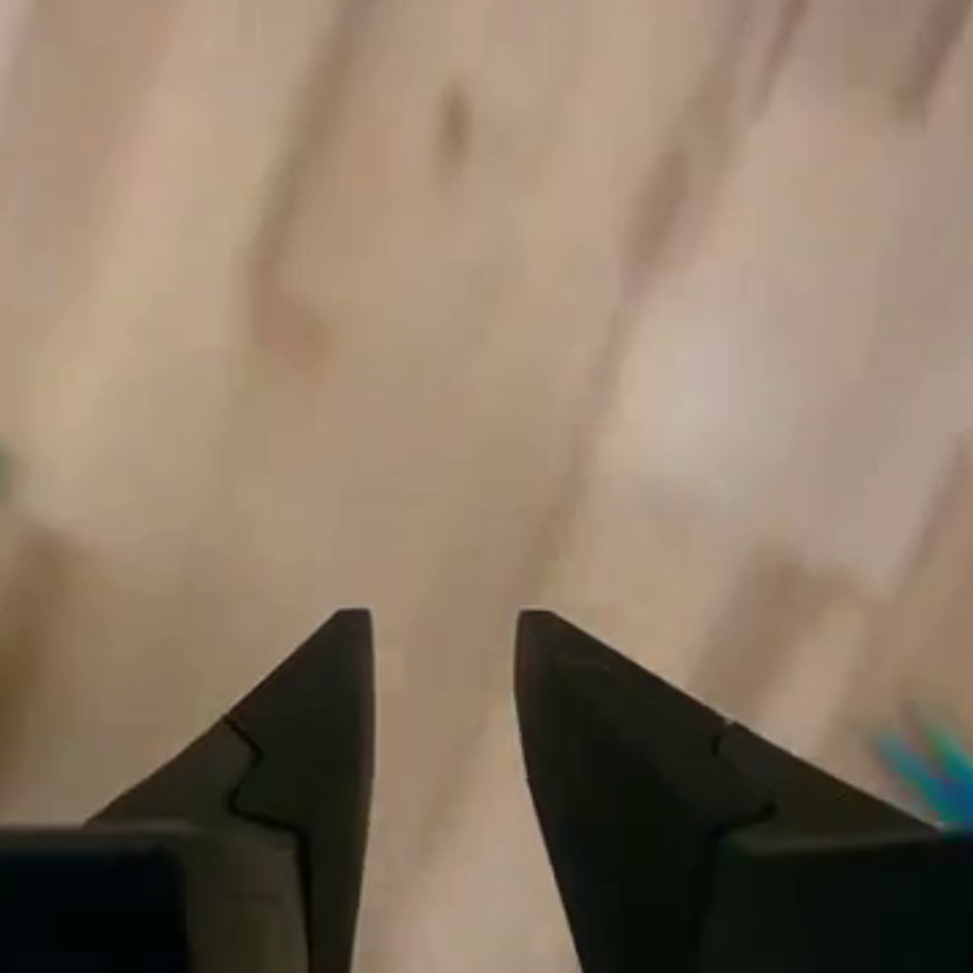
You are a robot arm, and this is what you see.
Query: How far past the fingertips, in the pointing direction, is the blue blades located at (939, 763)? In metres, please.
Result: Moving straight along its axis, the tool tip reaches the level of the blue blades located at (939, 763) after 0.121 m.
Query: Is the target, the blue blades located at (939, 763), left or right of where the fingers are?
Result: To bring the tool in line with the blue blades located at (939, 763), nudge it right.
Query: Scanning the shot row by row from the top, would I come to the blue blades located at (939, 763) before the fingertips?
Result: No.
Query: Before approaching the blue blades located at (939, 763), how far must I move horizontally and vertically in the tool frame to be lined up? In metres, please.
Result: Aligning the claw with the blue blades located at (939, 763) in the gripper's frame takes 0.161 m to the right and 0.109 m down.
